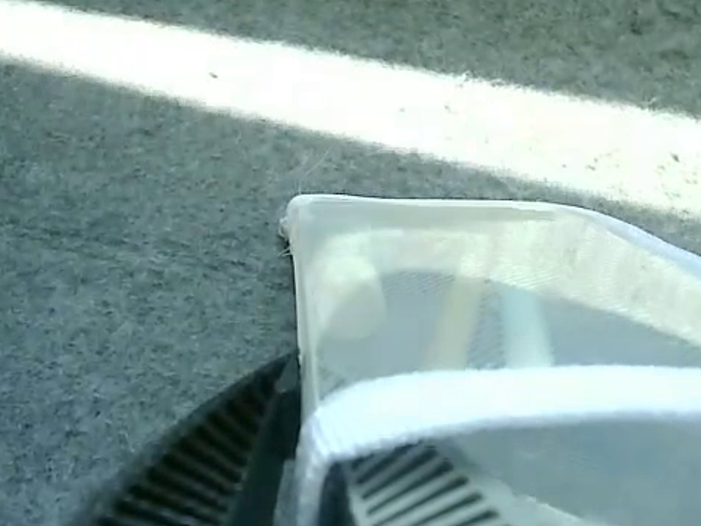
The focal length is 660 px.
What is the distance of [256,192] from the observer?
0.295 meters

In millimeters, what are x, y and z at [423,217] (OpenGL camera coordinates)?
(31, 20, -289)

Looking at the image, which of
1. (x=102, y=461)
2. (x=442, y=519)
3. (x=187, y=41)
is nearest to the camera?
(x=442, y=519)

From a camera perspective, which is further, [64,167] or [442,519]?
[64,167]

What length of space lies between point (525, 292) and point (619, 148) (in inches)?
3.47

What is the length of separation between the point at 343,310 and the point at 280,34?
14.1 centimetres

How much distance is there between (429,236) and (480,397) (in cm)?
17.7

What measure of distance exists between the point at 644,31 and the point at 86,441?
31.3cm

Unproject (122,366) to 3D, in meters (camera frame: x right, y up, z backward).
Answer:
(-0.094, -0.042, -0.270)

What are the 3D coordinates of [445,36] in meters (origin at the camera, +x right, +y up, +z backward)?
(0.045, 0.108, -0.322)

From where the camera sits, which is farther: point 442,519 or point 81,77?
point 81,77

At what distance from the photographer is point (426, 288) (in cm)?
27.5

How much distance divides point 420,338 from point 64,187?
16.9 centimetres

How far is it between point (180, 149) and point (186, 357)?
0.094 meters

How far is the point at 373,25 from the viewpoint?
0.322m

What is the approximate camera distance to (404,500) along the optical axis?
0.093 meters

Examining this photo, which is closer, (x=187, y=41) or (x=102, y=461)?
(x=102, y=461)

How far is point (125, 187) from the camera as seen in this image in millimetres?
293

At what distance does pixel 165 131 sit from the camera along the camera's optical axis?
30.1 cm

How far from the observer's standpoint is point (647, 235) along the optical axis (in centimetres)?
29.8

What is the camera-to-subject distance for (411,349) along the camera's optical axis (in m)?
0.262

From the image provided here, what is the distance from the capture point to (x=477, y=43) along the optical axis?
1.056 ft

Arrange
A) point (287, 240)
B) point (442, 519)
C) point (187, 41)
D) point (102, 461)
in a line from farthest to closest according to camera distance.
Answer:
point (187, 41), point (287, 240), point (102, 461), point (442, 519)
